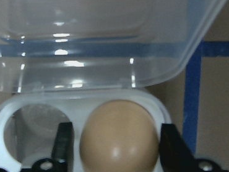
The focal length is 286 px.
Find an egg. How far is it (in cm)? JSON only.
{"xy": [119, 145], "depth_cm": 13.5}
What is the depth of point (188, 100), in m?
0.188
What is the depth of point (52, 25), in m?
0.181
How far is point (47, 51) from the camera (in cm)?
18.3
